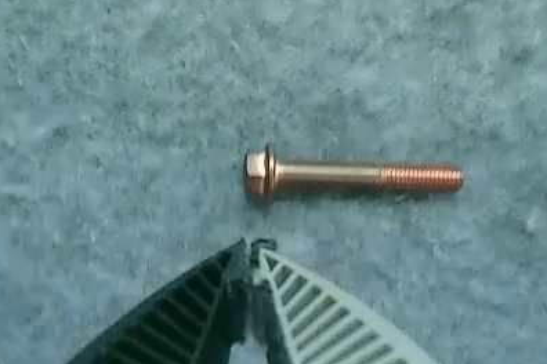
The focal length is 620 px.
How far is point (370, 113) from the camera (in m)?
0.217
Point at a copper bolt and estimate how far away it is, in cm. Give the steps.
Pixel: (271, 177)
Opposite edges: (245, 170), (460, 170)
Span in pixels = 460 - 245 = 215 px
Actual span: about 7.4 cm
Distance from the camera = focal length * actual span / span in pixels = 620 * 7.4 / 215 = 21.3 cm
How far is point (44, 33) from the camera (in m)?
0.212
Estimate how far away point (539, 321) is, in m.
0.222
